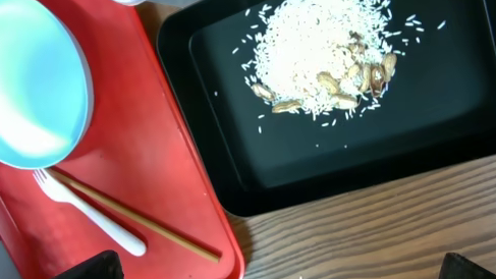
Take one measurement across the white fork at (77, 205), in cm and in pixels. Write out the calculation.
Actual span ≈ 15.9 cm
Edge pixels: (34, 174), (143, 254)
Span in pixels = sqrt((143 - 34)^2 + (254 - 174)^2) = 135 px
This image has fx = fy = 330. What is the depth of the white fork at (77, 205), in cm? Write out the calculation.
Depth = focal length * actual span / span in pixels = 330 * 15.9 / 135 = 38.9 cm
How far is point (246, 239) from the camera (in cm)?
35.3
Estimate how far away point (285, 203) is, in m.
0.307
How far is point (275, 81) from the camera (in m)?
0.300
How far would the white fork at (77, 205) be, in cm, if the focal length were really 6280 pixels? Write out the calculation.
Depth = focal length * actual span / span in pixels = 6280 * 15.9 / 135 = 739.6 cm
